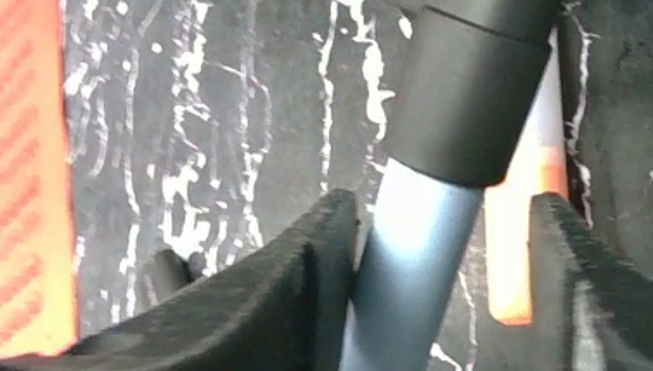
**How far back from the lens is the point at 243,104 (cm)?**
32.4 centimetres

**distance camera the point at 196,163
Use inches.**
13.5 inches

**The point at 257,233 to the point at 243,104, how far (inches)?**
2.2 inches

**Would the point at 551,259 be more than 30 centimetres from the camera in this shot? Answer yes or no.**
No

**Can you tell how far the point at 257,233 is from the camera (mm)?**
305 millimetres

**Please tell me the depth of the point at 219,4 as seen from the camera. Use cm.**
34.8 centimetres

